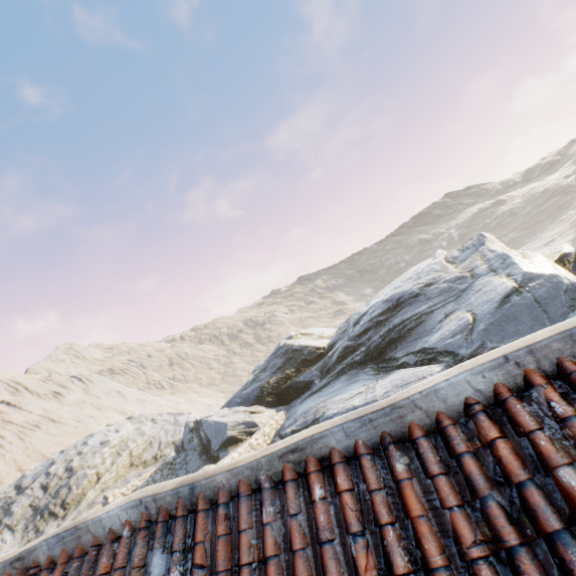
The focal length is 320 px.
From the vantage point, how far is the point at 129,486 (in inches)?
735

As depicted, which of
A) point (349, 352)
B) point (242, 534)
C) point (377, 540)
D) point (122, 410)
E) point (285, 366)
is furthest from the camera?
point (122, 410)

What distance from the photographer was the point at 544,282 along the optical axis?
1258 cm

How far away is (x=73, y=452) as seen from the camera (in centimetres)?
2604

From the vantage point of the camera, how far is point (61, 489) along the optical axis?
843 inches

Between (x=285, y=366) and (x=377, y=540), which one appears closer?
(x=377, y=540)

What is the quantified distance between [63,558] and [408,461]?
3.03 m

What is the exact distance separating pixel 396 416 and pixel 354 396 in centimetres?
1298

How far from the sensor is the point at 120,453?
24765 millimetres

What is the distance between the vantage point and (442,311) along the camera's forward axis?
50.7ft

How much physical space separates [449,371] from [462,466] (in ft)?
1.93

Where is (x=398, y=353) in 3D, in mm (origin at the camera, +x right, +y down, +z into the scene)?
(5345, 3238, 15726)

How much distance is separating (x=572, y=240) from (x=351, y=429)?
88.0 meters

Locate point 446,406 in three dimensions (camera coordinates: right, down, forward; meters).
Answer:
(1.00, 0.76, 2.05)

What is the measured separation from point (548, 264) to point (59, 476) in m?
32.8

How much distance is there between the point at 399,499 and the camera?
1.87 m

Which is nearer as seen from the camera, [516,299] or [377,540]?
[377,540]

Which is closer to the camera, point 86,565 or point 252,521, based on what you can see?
point 252,521

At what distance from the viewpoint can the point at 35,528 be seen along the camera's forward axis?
19.3m

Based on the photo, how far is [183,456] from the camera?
1795 cm

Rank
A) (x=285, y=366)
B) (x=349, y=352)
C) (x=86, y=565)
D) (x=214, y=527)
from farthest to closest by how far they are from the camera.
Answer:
1. (x=285, y=366)
2. (x=349, y=352)
3. (x=86, y=565)
4. (x=214, y=527)

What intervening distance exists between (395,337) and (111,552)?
1616 cm

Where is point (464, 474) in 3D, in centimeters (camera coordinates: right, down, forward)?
(98, 105, 180)
